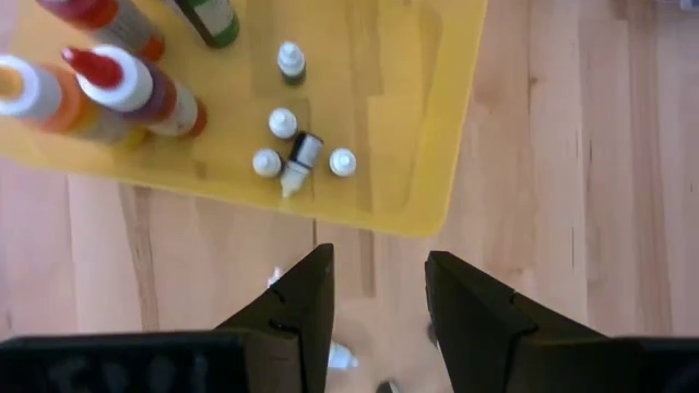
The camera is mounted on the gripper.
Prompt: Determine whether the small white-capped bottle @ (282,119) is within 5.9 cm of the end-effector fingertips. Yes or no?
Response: No.

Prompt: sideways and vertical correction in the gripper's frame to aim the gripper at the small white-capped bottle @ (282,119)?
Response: Left: 5.5 cm, then up: 2.7 cm.

